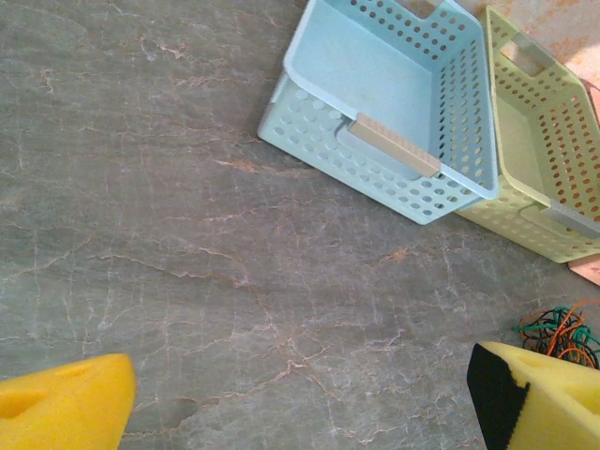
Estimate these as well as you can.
Checking: how far is pixel (x=165, y=288) from my camera right now? Round it. Don't use digits.
Twenty-four centimetres
Judging from the image, how far is pixel (x=534, y=373) from pixel (x=447, y=121)? Round it. Don't use digits.
Forty-one centimetres
Tell me if pixel (x=397, y=393) is beyond 40 centimetres from the camera. (Y/N)
N
Quick one: depth of pixel (x=319, y=79)? Round it. Don't use digits.
Forty centimetres
